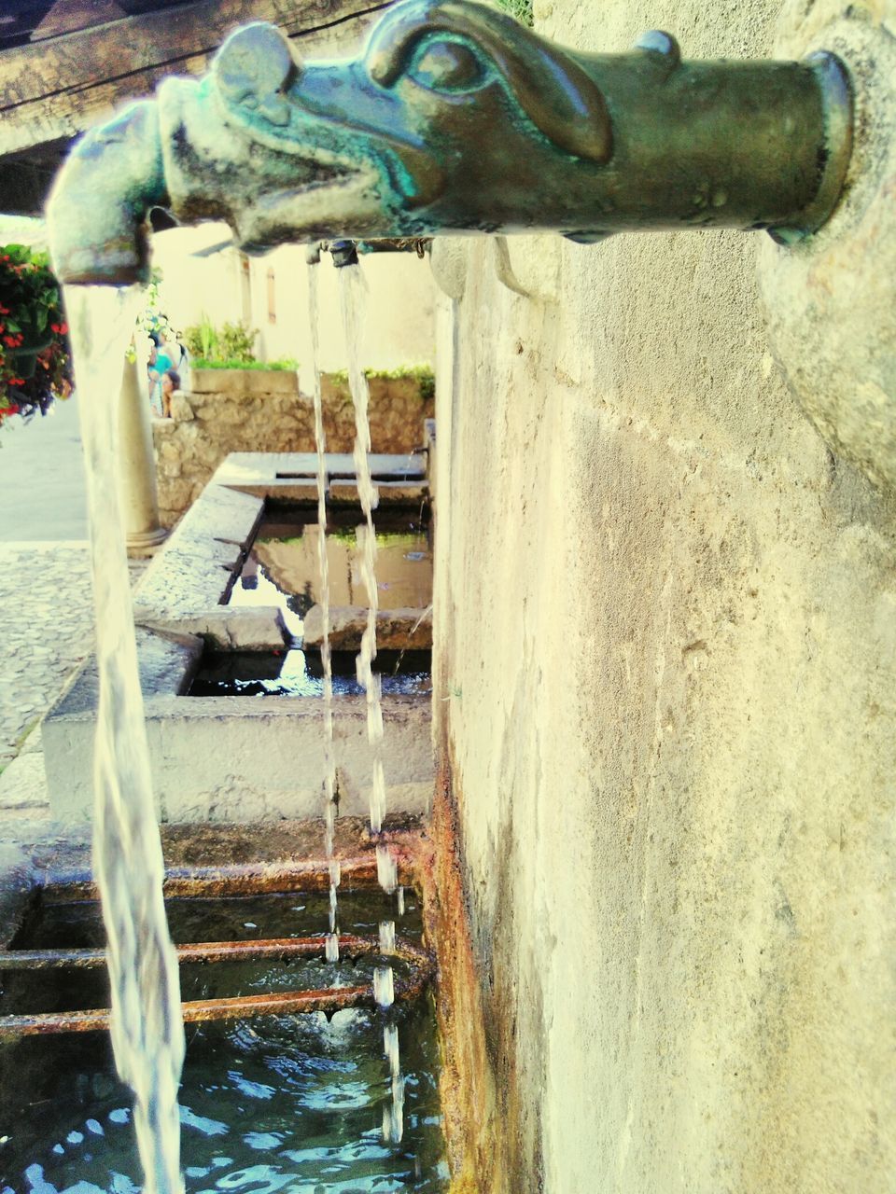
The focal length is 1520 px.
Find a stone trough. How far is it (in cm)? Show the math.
Position in the image: (244, 729)
Edge pixels: (197, 819), (308, 454)
Size in pixels = √((308 − 197)² + (819 − 454)²) = 382 px
Physical size ≈ 85.4 cm
Depth = focal length × physical size ÷ size in pixels = 1520 × 85.4 ÷ 382 = 339.8 cm
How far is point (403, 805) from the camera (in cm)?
342.6
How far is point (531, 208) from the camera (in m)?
1.490
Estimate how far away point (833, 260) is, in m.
1.478
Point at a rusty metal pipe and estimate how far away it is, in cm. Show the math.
Position in the image: (254, 877)
Edge pixels: (42, 895), (411, 866)
Size in pixels = √((411 − 42)² + (895 − 866)²) = 370 px
Physical size ≈ 76.1 cm
Depth = focal length × physical size ÷ size in pixels = 1520 × 76.1 ÷ 370 = 312.6 cm
